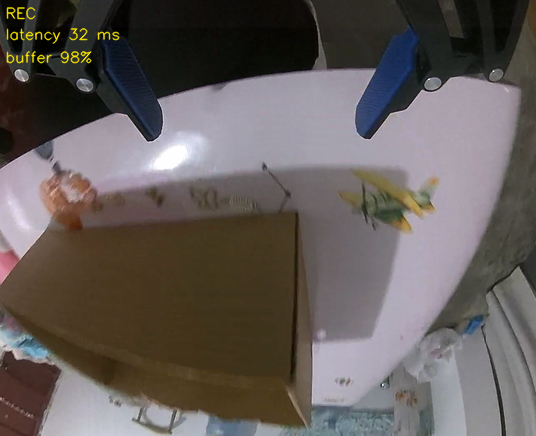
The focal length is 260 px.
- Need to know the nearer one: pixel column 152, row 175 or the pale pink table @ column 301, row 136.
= pale pink table @ column 301, row 136
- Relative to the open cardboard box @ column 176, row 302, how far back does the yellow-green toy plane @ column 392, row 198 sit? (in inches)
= 1.3
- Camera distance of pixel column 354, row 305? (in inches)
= 9.7
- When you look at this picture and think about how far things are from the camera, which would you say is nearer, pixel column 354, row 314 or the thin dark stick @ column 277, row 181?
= thin dark stick @ column 277, row 181
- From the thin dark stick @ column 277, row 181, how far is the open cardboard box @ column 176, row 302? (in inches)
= 3.9
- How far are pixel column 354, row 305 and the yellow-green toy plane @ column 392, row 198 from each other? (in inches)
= 5.2
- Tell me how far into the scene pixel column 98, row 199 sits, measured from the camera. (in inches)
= 7.7
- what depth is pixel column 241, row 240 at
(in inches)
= 6.5
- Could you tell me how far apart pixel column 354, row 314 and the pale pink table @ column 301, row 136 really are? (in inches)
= 8.1
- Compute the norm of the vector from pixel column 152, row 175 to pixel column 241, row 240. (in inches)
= 3.3
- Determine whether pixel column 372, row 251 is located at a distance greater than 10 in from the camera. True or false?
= false
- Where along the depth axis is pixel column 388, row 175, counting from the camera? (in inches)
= 6.1
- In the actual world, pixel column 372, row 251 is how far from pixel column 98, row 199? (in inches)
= 9.6
